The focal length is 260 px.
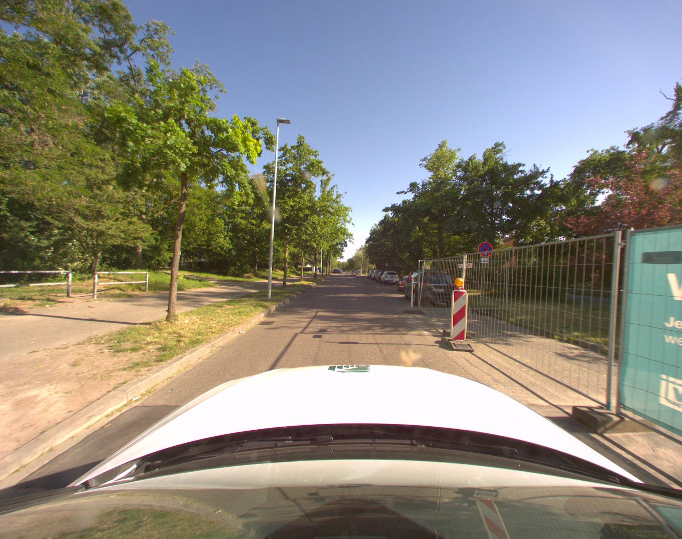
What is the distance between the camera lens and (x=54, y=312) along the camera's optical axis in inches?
273

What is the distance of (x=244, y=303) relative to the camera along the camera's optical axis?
10193mm

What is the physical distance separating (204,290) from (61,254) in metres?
8.10

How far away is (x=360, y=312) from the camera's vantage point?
31.3ft

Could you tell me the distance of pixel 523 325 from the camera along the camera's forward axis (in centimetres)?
785

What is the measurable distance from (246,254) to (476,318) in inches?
976

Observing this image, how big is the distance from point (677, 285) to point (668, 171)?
6.96 m

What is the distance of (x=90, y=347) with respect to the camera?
454 centimetres

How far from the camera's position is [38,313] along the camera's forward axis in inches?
263

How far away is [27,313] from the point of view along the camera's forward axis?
264 inches

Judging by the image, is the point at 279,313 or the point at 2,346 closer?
the point at 2,346

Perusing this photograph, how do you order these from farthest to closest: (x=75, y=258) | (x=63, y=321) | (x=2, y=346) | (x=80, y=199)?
(x=75, y=258) → (x=80, y=199) → (x=63, y=321) → (x=2, y=346)

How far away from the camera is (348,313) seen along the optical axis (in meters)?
9.22

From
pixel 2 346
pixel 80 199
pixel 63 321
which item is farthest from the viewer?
pixel 80 199

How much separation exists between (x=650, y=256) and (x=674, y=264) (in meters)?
0.18

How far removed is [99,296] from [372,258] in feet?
185

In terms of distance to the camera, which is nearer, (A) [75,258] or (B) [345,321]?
(B) [345,321]

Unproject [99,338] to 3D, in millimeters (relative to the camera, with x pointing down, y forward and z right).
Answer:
(1360, 4988, -4809)

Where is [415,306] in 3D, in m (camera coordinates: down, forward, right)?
(1.72, 11.63, 3.20)

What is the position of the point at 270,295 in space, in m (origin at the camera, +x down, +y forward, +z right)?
(1.31, 12.14, -3.59)

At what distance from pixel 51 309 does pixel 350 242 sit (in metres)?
30.7

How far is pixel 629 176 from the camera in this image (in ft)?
21.8

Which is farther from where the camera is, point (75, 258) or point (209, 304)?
point (75, 258)
